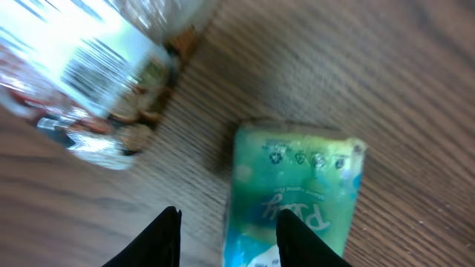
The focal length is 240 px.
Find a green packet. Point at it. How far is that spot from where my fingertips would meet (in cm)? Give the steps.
Where the fingertips would meet: pixel (234, 220), depth ~ 9.5 cm
Green packet: pixel (297, 170), depth ~ 9.7 cm
Forward = object depth - fingertip depth = 9.7 - 9.5 = 0.2 cm
Right of the fingertips ~ 2.5 cm
Down from the fingertips ~ -1.9 cm
Distance = sqrt(forward**2 + right**2 + down**2) = sqrt(0.2**2 + 2.5**2 + (-1.9)**2) = 3.1 cm
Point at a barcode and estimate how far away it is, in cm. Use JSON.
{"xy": [93, 66], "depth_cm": 8.4}
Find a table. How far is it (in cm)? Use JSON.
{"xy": [356, 60], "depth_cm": 11.0}
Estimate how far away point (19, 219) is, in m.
0.14
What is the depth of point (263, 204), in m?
0.10
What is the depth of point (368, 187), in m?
0.12
